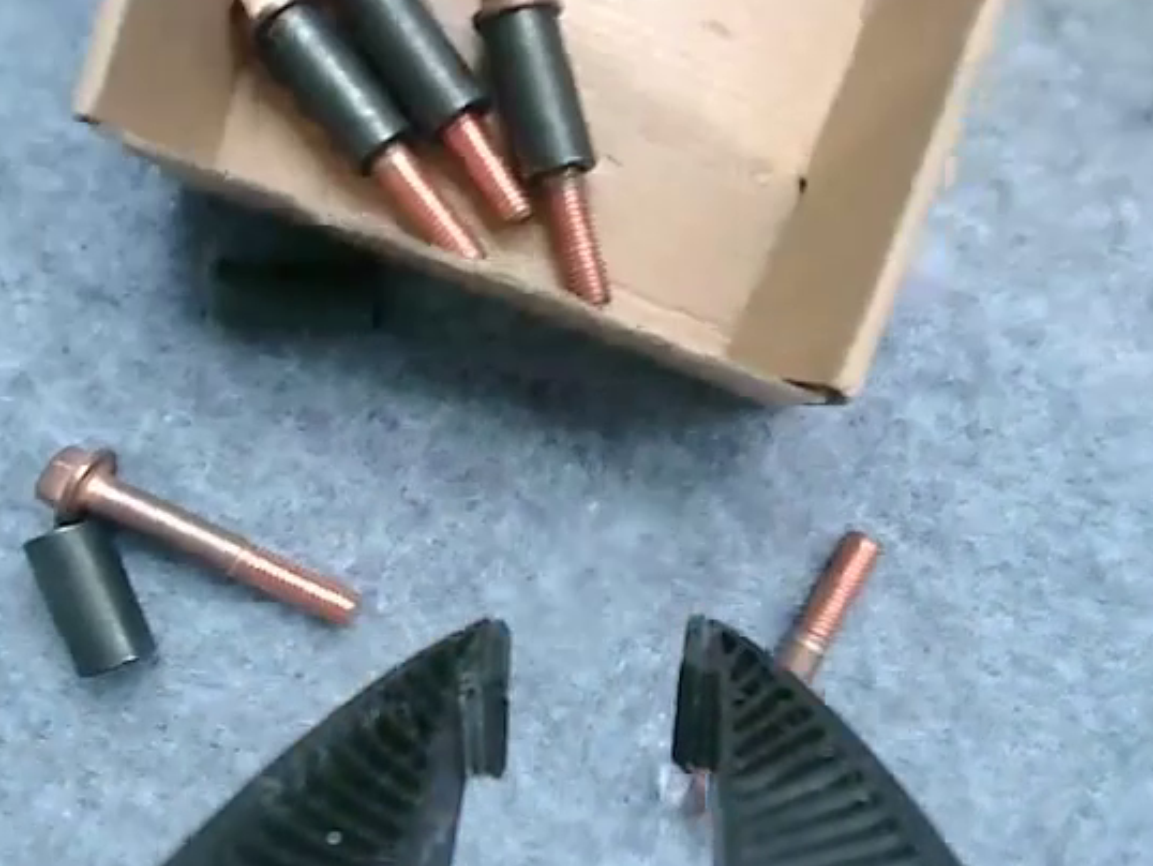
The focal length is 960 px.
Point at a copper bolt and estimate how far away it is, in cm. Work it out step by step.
Pixel: (80, 485)
Edges: (44, 469), (318, 573)
Size in the image = √((318 - 44)² + (573 - 469)²) = 293 px
True size ≈ 6.3 cm
Depth = focal length × true size / size in the image = 960 × 6.3 / 293 = 20.6 cm
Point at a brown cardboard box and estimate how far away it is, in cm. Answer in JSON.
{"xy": [774, 91], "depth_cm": 22.4}
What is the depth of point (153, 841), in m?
0.233
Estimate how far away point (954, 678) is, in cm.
23.3
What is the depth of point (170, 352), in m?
0.226
